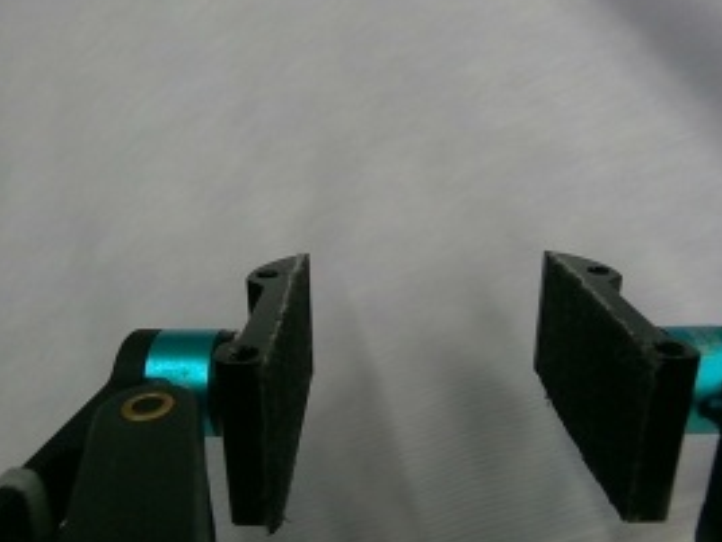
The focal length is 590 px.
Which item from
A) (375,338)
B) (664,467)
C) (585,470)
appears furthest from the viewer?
(375,338)

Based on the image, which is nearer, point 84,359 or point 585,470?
point 585,470

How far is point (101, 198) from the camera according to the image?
210 millimetres

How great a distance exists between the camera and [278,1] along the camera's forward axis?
0.243 m

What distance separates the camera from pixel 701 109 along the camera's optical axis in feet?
0.627

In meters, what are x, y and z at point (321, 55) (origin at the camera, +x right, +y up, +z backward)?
(-0.015, 0.084, -0.231)

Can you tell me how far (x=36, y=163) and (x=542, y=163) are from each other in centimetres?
18.4

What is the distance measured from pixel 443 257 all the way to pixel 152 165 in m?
0.112

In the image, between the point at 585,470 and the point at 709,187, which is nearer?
the point at 585,470

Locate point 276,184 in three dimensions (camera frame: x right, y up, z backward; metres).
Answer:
(-0.030, 0.031, -0.210)

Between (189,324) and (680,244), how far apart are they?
15.3 cm

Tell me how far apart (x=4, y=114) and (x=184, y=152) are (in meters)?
0.079

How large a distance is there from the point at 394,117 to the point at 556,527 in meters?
0.144

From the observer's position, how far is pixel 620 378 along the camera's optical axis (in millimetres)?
82

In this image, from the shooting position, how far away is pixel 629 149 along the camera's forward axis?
19.1 centimetres

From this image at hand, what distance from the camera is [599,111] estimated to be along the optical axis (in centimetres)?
19.8

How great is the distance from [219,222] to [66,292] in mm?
56

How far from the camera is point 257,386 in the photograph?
0.246 ft

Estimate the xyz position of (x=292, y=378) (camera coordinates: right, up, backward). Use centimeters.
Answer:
(-1.1, -1.7, -9.2)

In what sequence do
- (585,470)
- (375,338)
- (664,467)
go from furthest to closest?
(375,338) → (585,470) → (664,467)

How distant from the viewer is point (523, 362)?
0.168 metres

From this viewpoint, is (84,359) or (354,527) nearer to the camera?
(354,527)

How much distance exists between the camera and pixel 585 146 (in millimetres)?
194
